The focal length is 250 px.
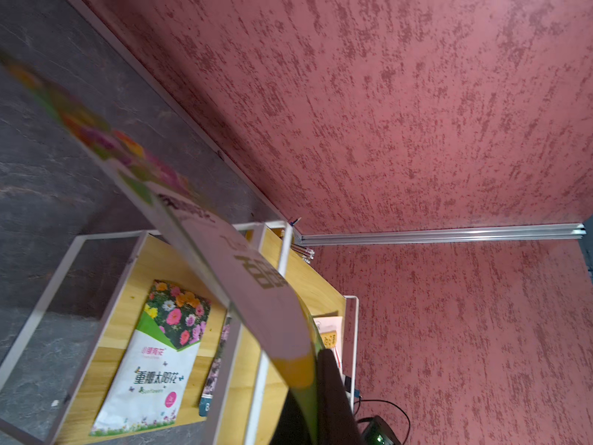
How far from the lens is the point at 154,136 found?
1.673 feet

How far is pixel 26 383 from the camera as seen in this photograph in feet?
1.13

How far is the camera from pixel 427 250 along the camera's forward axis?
2.893ft

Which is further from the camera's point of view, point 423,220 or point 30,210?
point 423,220

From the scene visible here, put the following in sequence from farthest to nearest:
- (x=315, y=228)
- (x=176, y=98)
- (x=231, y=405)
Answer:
(x=315, y=228)
(x=176, y=98)
(x=231, y=405)

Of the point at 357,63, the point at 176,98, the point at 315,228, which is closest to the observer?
the point at 357,63

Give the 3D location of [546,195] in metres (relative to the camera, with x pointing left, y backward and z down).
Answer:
(-0.653, -0.599, -0.065)

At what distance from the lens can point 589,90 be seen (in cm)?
36.4

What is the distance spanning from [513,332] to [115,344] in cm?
93.5

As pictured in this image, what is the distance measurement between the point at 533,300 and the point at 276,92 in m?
0.89

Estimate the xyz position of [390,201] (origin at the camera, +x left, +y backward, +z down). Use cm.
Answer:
(-29.8, -76.2, -6.0)

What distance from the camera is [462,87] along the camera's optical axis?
409 millimetres

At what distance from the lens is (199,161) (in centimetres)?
60.3

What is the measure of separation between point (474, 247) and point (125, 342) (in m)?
0.96

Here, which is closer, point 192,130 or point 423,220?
point 192,130

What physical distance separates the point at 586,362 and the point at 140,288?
3.324 feet

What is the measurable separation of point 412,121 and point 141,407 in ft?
1.96

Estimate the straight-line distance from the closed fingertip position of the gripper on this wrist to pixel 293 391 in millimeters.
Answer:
32

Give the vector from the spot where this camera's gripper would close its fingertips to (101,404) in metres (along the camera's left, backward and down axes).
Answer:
(0.202, -0.173, 0.121)

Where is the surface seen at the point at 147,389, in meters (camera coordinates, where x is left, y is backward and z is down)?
(0.170, -0.304, 0.181)

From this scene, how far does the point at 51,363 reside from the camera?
0.36m

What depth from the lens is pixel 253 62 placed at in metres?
0.46

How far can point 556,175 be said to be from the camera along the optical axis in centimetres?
53.5

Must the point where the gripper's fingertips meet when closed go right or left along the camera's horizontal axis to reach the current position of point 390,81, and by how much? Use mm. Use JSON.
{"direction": "right", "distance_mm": 162}

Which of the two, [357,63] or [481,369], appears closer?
[357,63]

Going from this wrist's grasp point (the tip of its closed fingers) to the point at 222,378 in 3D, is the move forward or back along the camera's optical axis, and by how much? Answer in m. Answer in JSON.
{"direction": "forward", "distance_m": 0.095}

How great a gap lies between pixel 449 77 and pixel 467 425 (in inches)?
32.06
